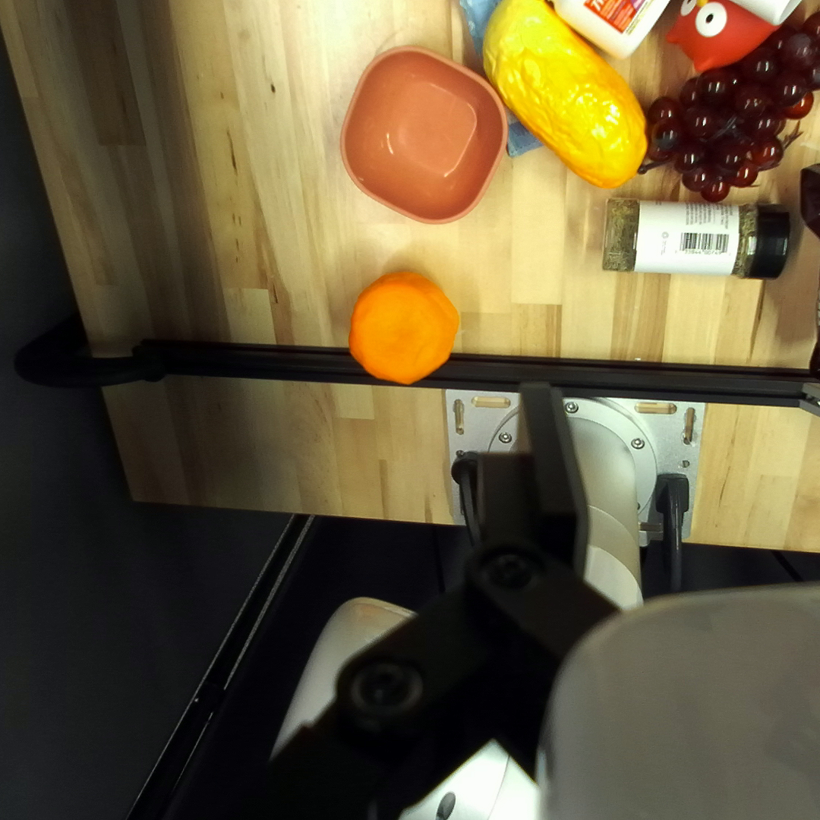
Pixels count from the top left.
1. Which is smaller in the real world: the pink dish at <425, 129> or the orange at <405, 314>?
the orange
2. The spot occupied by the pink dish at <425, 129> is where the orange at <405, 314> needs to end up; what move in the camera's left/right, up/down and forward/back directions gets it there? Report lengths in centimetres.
1.3 centimeters right, 11.2 centimeters up and 1.9 centimeters back
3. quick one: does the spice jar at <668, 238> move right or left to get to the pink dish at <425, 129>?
left
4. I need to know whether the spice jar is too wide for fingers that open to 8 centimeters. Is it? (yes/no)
no
